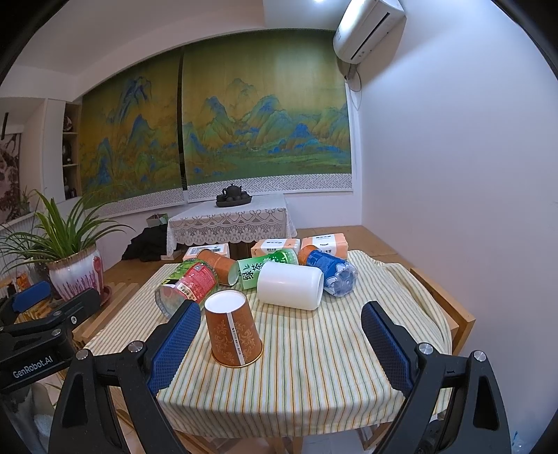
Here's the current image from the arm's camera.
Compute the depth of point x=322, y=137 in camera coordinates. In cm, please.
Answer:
About 167.0 centimeters
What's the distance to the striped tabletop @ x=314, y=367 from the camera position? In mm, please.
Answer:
About 234 millimeters
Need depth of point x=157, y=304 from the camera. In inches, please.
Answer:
About 12.3 inches
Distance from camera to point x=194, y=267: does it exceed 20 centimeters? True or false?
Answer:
True
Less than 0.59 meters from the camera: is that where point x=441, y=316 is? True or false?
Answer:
True
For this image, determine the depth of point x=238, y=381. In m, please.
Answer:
About 0.217 meters
